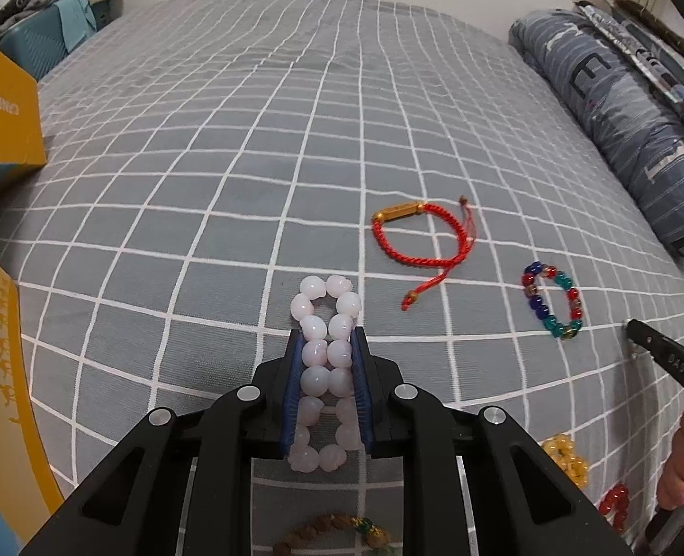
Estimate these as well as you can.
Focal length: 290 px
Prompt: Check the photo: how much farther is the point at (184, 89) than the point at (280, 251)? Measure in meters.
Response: Roughly 0.107 m.

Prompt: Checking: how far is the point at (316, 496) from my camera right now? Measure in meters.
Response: Depth: 0.101 m.

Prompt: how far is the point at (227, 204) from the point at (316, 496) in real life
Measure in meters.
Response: roughly 0.175 m

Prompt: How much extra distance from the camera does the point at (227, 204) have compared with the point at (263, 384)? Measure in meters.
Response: I'd say 0.091 m.

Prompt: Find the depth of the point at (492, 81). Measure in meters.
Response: Depth: 0.473 m.

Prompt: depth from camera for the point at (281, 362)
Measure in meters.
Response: 0.095 m.

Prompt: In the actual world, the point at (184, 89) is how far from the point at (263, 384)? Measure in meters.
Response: 0.369 m

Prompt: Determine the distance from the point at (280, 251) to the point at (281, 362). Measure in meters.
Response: The distance is about 0.082 m.

